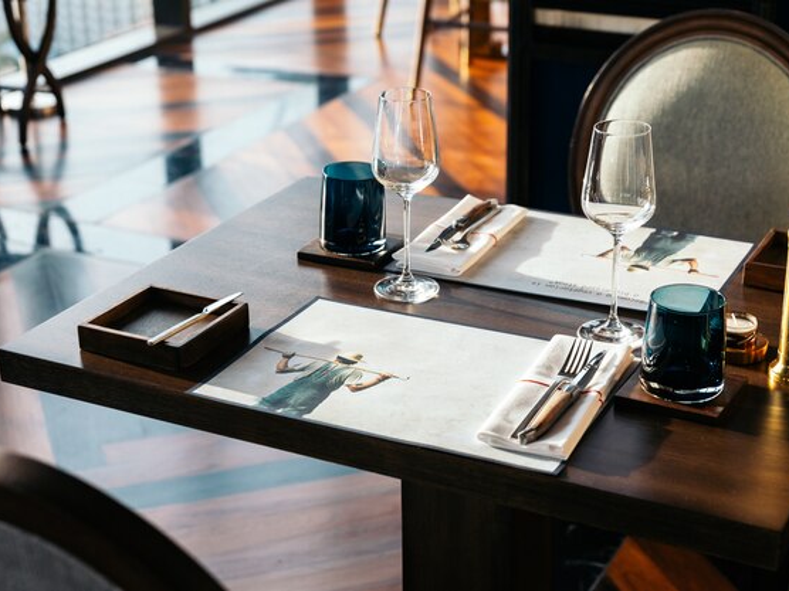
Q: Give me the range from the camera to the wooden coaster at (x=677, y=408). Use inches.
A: 72.6 inches from the camera.
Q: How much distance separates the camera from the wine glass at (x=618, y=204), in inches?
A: Around 77.5 inches.
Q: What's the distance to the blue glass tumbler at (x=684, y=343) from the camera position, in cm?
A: The camera is 185.4 centimetres from the blue glass tumbler at (x=684, y=343).
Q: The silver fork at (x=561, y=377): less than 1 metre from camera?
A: no
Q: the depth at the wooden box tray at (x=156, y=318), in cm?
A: Looks like 205.0 centimetres.
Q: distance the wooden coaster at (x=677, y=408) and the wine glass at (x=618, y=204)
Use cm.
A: 23.1 centimetres
